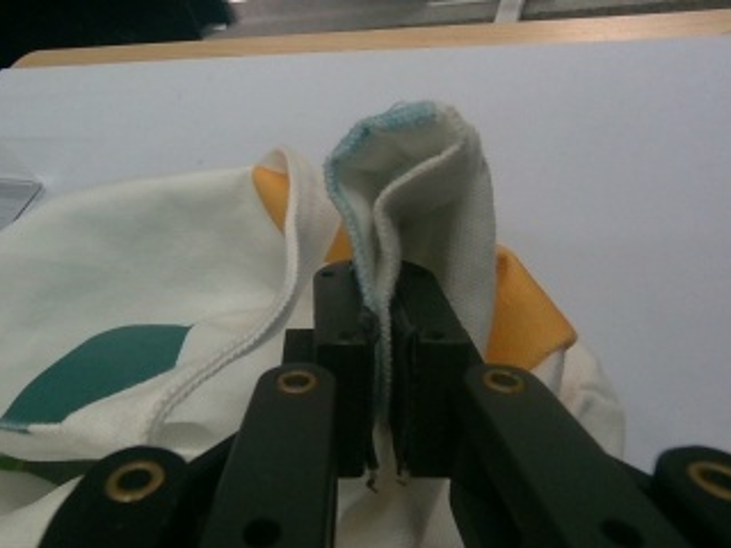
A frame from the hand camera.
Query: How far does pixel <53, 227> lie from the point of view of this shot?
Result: 22.9 cm
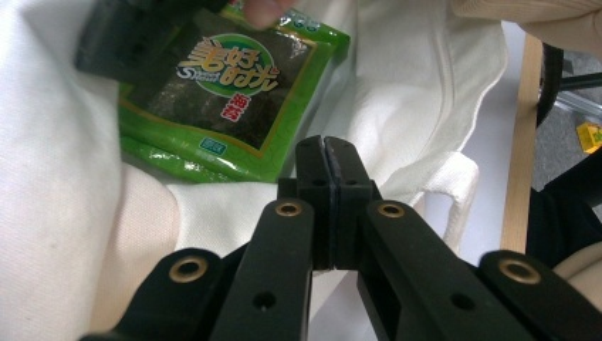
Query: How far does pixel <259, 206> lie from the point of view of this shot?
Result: 14.4 cm
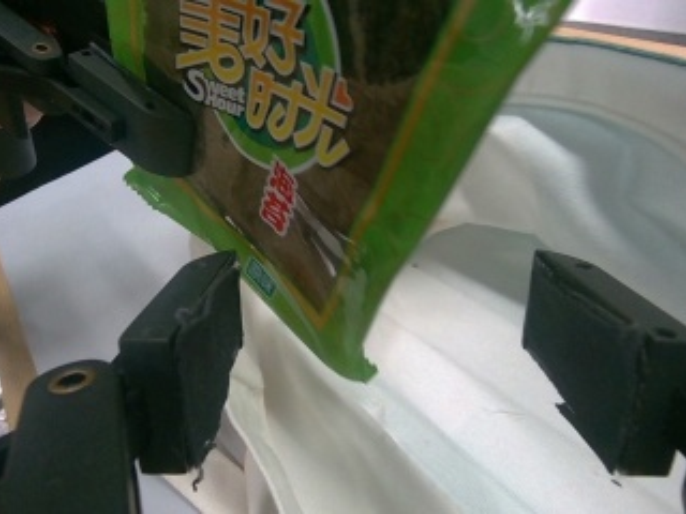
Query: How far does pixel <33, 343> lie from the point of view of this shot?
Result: 30.6 cm
